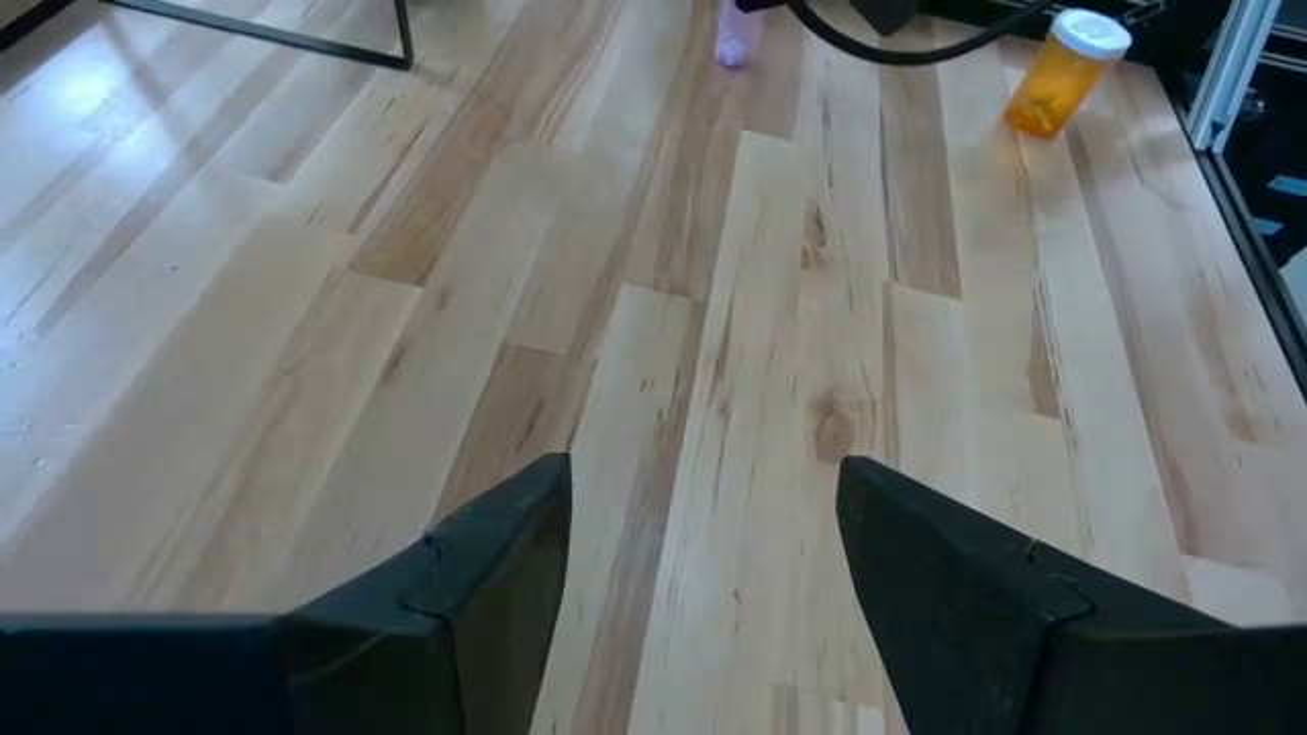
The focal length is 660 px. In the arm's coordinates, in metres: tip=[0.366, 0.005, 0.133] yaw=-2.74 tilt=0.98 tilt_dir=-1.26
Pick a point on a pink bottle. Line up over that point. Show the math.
Pink bottle: at (738, 43)
Going straight down, the gripper lands at: (634, 681)
Offset right in the picture: about 0.060 m
Offset up in the picture: about 0.383 m
Picture right, in the arm's axes = (cos(yaw), sin(yaw)) = (cos(-2.74), sin(-2.74)) = (-0.920, -0.391)
Picture up, in the arm's axes = (-sin(yaw), cos(yaw)) = (0.391, -0.920)
Move = offset right * picture right + offset up * picture up = 0.060 * (-0.920, -0.391) + 0.383 * (0.391, -0.920) = (0.095, -0.376) m
Goal = tip + move = (0.366, 0.005) + (0.095, -0.376) = (0.461, -0.371) m
Distance to move = sqrt(0.095^2 + (-0.376)^2) = 0.388 m
Lined up before the move (within 0.02 m)? 0.388 >= 0.02, so no
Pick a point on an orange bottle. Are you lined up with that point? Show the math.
Orange bottle: at (1087, 41)
Going straight down, the gripper lands at: (634, 681)
Offset right in the picture: about 0.266 m
Offset up in the picture: about 0.349 m
Picture right, in the arm's axes = (cos(yaw), sin(yaw)) = (cos(-2.74), sin(-2.74)) = (-0.920, -0.391)
Picture up, in the arm's axes = (-sin(yaw), cos(yaw)) = (0.391, -0.920)
Move = offset right * picture right + offset up * picture up = 0.266 * (-0.920, -0.391) + 0.349 * (0.391, -0.920) = (-0.108, -0.425) m
Goal = tip + move = (0.366, 0.005) + (-0.108, -0.425) = (0.258, -0.420) m
Distance to move = sqrt((-0.108)^2 + (-0.425)^2) = 0.439 m
Lined up (within 0.02 m)? 0.439 >= 0.02, so no
